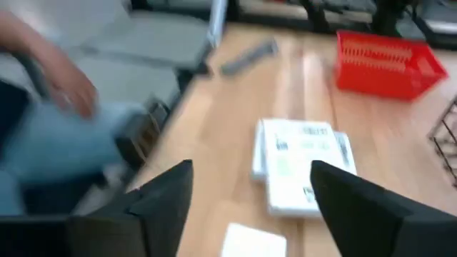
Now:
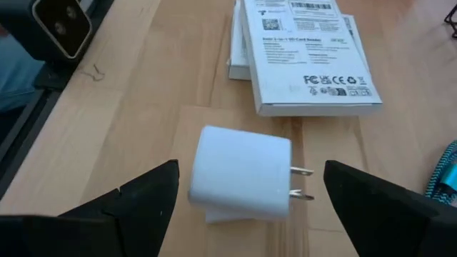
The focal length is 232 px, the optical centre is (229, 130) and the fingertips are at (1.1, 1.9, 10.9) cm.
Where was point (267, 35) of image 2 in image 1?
[279, 153]
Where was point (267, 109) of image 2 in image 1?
[275, 210]
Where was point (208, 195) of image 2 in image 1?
out of view
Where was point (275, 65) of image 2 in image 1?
[282, 177]
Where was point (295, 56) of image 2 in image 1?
[298, 170]
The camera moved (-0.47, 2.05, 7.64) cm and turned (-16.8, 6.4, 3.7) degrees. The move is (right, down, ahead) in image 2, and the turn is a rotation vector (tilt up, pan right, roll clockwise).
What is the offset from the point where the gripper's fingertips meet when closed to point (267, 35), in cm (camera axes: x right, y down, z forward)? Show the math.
Match in image 1: (279, 153)
Lens distortion: small
With the camera's turn undone = (279, 153) rotated by (16.8, -6.4, -3.7) degrees = (252, 82)
Disparity in y = 82 - 35 = 47 px
Pixels from centre = 82 - 130 = -48 px
Depth = (focal length * move down - pixels from centre * move ahead) / disparity = (232 * 2.05 - (-48) * 7.64) / 47 = (475.6 - (-366.72)) / 47 = 842.32 / 47 = 17.9 cm
Right of the camera = (x - centre x) * depth / focal length = (267 - 229) * 17.9 / 232 = 2.9 cm
Down from the camera = (y - centre y) * depth / focal length = (35 - 130) * 17.9 / 232 = -7.3 cm
From the fingertips = (right, down, depth) - fingertips = (2.9, -7.3, 17.9) - (1.1, 1.9, 10.9) = (1.8, -9.2, 7.0) cm
Between the fingers? no
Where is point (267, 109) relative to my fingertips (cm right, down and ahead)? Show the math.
Match in image 1: (275, 210)
Lens distortion: small
With the camera's turn undone = (275, 210) rotated by (16.8, -6.4, -3.7) degrees = (249, 136)
Disparity in y = 136 - 109 = 27 px
Pixels from centre = 136 - 130 = 6 px
Depth = (focal length * move down - pixels from centre * move ahead) / disparity = (232 * 2.05 - 6 * 7.64) / 27 = (475.6 - 45.84) / 27 = 429.76 / 27 = 15.9 cm
Right of the camera = (x - centre x) * depth / focal length = (267 - 229) * 15.9 / 232 = 2.6 cm
Down from the camera = (y - centre y) * depth / focal length = (109 - 130) * 15.9 / 232 = -1.4 cm
From the fingertips = (right, down, depth) - fingertips = (2.6, -1.4, 15.9) - (1.1, 1.9, 10.9) = (1.5, -3.3, 5.0) cm
Between the fingers? no
